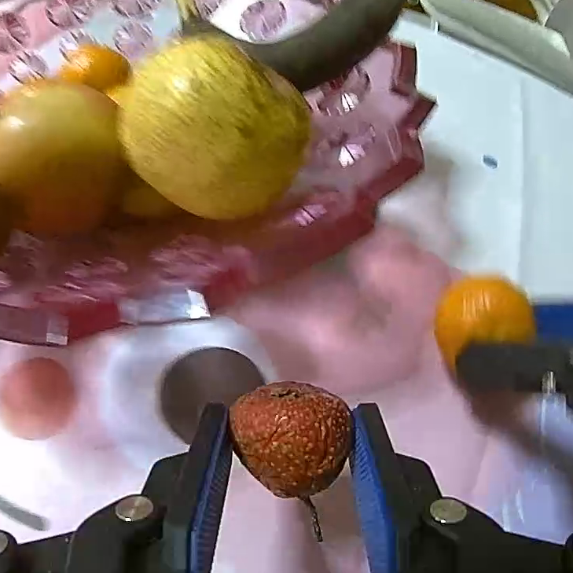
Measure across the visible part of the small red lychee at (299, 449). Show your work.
Physical span ≈ 2.7 cm
Edges: (264, 486), (346, 403)
Span in the image = √((346 - 264)² + (486 - 403)²) = 117 px
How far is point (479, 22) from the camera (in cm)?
35.7
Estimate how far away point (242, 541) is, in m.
0.155
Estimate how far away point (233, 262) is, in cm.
13.4
